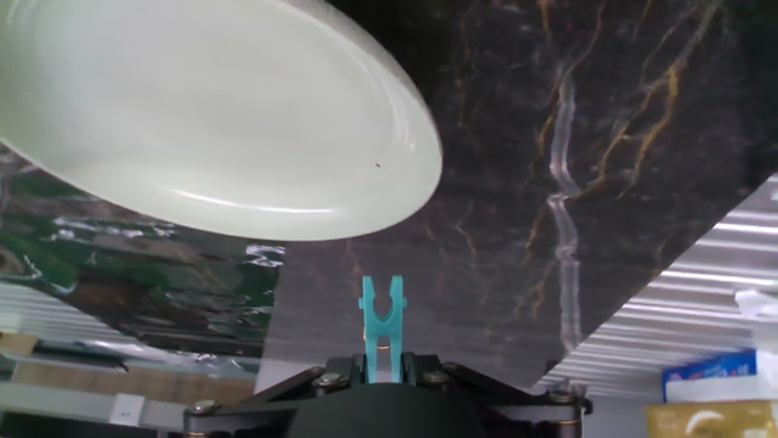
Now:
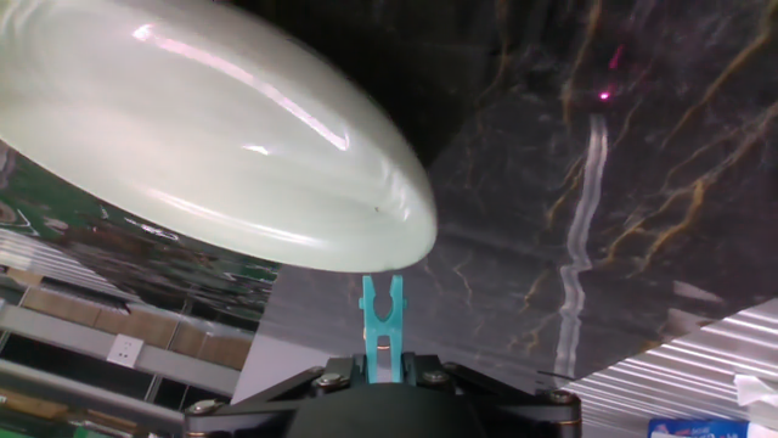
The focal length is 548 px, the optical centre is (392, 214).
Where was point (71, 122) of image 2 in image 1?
[73, 123]
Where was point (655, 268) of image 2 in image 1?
[645, 178]
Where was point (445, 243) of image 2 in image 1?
[445, 197]
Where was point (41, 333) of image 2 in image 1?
[38, 407]
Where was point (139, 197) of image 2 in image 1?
[144, 195]
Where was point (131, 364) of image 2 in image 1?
[135, 422]
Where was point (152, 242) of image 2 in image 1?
[152, 264]
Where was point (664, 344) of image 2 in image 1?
[663, 272]
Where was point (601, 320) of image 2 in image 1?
[601, 256]
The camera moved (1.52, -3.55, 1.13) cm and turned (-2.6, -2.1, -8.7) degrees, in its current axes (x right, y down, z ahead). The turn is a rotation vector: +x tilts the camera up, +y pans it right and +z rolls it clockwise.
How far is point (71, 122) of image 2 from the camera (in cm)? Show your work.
In image 1: (73, 123)
Lens distortion: small
Corrected for the turn = (73, 123) rotated by (2.6, 2.1, 8.7) degrees = (115, 54)
Shift in y = 54 - 122 = -68 px
Pixels from centre = 54 - 214 = -160 px
Depth = (focal length · move down - pixels from centre · move ahead) / shift = (548 · (-3.55) - (-160) · 1.13) / (-68) = (-1945.4 - (-180.8)) / (-68) = -1764.6 / (-68) = 25.9 cm
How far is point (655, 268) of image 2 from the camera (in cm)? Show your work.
In image 1: (645, 178)
Lens distortion: small
Corrected for the turn = (645, 178) rotated by (2.6, 2.1, 8.7) degrees = (675, 193)
Shift in y = 193 - 268 = -75 px
Pixels from centre = 193 - 214 = -21 px
Depth = (focal length · move down - pixels from centre · move ahead) / shift = (548 · (-3.55) - (-21) · 1.13) / (-75) = (-1945.4 - (-23.73)) / (-75) = -1921.67 / (-75) = 25.6 cm
